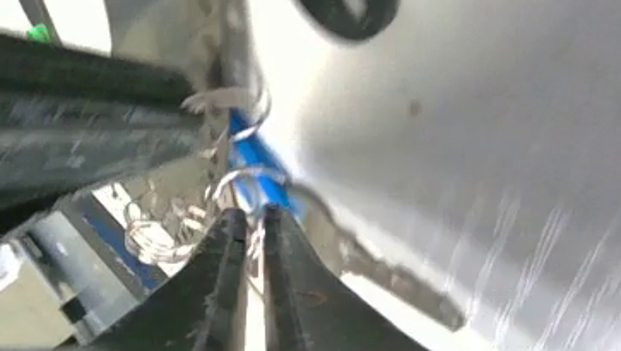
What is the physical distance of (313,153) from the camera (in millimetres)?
146

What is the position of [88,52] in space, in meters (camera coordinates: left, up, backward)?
(0.036, 0.020, -0.117)

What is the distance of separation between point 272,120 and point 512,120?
0.205ft

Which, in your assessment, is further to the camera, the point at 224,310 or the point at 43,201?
the point at 43,201

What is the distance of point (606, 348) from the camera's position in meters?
0.11

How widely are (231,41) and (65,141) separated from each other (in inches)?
1.73

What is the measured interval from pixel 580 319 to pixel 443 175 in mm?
29

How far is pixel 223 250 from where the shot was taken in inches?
4.64

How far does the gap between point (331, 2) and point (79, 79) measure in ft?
0.13

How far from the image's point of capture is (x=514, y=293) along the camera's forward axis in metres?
0.12

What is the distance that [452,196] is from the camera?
12.0cm

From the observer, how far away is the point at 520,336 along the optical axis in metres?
0.13

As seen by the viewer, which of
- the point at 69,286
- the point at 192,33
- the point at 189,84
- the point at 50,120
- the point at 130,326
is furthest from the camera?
the point at 69,286

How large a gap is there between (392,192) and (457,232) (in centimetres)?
1.4

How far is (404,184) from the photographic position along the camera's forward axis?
0.13 meters

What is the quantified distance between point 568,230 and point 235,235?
5.5cm

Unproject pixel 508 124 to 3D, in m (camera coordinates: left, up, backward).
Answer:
(-0.026, 0.007, -0.099)

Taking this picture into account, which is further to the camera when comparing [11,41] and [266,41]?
[266,41]

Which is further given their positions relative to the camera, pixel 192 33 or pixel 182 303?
pixel 192 33

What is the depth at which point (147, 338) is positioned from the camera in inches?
3.23

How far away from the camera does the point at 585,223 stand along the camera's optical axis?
100mm

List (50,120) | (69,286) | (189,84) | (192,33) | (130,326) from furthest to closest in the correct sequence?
(69,286), (192,33), (189,84), (50,120), (130,326)

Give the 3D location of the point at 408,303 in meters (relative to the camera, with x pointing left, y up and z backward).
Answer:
(-0.020, -0.026, -0.155)
